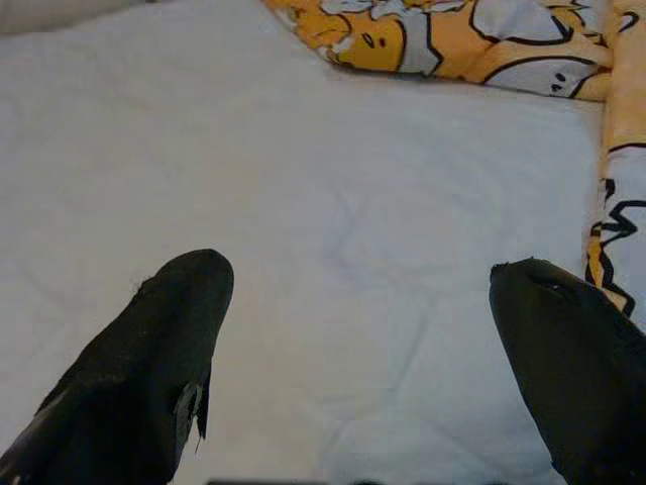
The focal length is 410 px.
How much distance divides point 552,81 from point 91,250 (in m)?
0.510

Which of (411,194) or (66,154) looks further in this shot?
(66,154)

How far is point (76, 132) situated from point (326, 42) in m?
0.376

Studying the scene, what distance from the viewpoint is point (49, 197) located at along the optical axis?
1.453 ft

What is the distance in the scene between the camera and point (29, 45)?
82.2cm

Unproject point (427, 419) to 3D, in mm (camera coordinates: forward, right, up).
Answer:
(256, 63, -110)

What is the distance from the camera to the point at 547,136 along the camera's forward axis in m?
0.413

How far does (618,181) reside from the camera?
0.323 meters

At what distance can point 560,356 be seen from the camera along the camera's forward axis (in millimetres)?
73

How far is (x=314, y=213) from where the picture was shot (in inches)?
14.87

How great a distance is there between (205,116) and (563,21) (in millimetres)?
437

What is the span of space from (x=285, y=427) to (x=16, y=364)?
0.675ft

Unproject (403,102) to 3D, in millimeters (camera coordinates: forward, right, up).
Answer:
(497, 94, 172)

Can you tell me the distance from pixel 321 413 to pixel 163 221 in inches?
9.52

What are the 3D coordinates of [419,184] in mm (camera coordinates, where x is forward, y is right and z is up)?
(391, 89, 57)

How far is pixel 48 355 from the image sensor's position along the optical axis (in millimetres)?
300

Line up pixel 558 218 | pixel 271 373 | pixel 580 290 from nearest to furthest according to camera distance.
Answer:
pixel 580 290 → pixel 271 373 → pixel 558 218

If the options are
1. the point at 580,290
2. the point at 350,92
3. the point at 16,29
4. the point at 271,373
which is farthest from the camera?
the point at 16,29

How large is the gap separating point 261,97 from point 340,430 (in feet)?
1.443

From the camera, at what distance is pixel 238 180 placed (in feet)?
1.398

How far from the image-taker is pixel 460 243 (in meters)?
0.334
